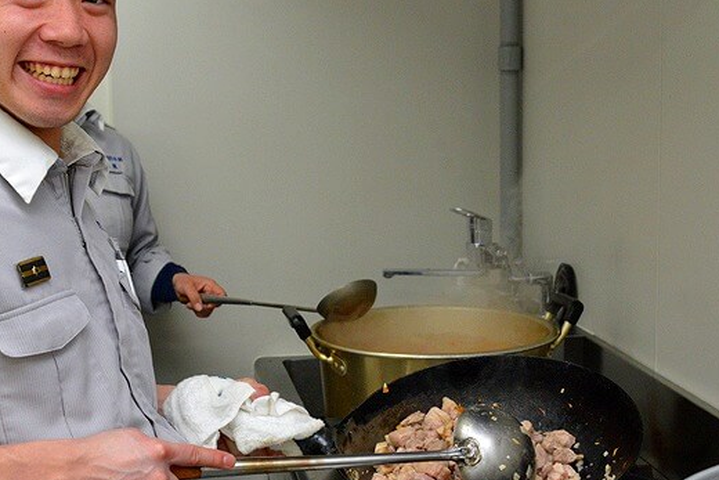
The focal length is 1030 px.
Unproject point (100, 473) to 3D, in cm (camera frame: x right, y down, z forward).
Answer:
(-24, 21, 93)

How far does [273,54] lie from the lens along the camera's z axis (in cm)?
224

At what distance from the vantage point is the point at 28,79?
0.98 metres

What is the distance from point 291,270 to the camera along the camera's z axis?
7.57ft

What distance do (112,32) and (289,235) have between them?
129 cm

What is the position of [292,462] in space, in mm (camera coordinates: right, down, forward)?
(-67, 222, 1036)

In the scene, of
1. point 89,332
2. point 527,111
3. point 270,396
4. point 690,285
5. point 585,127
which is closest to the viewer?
point 89,332

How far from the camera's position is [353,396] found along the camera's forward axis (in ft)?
5.07

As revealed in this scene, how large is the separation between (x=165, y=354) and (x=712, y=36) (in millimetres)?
1367

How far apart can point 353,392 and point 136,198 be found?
2.62ft

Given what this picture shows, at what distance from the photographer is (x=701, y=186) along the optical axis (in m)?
1.46

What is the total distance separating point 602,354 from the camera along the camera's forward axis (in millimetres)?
1761

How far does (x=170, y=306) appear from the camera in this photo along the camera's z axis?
217 centimetres

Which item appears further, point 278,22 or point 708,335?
point 278,22

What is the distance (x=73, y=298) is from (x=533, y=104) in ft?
4.54

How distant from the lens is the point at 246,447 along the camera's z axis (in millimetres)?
1208

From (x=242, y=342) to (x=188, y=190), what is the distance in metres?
0.36

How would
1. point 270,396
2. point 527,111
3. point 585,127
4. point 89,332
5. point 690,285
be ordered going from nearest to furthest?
point 89,332
point 270,396
point 690,285
point 585,127
point 527,111

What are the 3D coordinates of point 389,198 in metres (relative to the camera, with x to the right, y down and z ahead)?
(0.07, -0.09, 2.33)

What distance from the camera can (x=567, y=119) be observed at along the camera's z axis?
1.98 meters

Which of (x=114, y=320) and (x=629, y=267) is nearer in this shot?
(x=114, y=320)

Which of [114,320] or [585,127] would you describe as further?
[585,127]

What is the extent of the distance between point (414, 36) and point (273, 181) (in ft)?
1.46
